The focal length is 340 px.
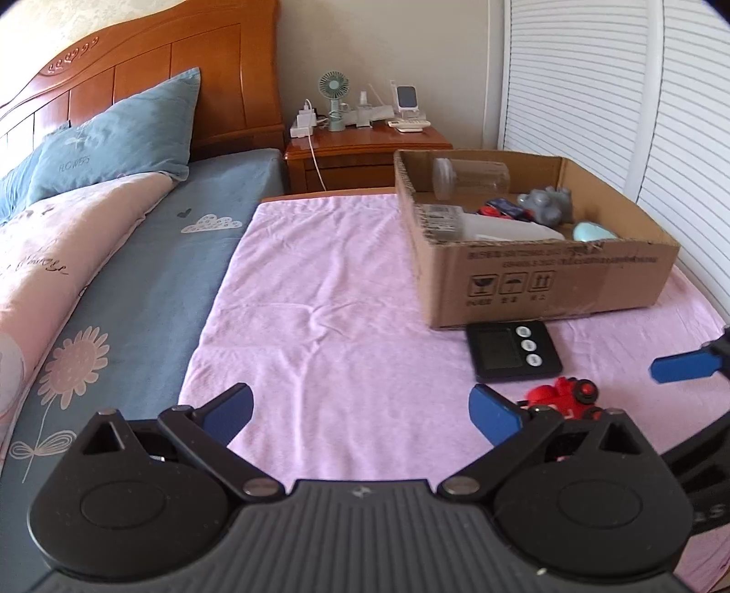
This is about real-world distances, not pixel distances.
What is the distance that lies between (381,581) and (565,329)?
0.269 metres

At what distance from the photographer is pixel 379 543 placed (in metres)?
0.045

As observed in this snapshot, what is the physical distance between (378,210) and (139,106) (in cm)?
89.0

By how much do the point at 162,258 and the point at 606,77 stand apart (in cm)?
105.4

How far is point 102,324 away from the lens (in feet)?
1.306

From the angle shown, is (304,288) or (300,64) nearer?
(304,288)

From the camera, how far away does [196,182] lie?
2.589 ft

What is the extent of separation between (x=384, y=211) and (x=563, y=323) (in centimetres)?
25.0

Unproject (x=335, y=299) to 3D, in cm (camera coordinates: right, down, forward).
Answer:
(-2.2, -0.6, 28.8)

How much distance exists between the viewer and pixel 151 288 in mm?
460

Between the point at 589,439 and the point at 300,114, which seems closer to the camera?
the point at 589,439

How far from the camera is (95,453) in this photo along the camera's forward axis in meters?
0.064

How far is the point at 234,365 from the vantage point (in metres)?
0.244

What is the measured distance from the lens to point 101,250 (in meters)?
0.500

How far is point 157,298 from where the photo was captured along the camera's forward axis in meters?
0.441

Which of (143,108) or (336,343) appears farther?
(143,108)

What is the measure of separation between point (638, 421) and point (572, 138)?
895 millimetres

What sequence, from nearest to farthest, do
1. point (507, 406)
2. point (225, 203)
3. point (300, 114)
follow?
point (507, 406), point (225, 203), point (300, 114)

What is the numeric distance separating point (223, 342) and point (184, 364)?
5.30 inches

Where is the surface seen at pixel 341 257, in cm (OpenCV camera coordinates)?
(-2.0, -4.9, 33.8)

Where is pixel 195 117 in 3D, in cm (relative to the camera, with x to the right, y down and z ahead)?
(-54.7, -62.4, 90.2)

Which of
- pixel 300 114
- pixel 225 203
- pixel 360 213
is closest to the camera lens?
pixel 360 213

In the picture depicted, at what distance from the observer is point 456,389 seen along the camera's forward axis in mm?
217
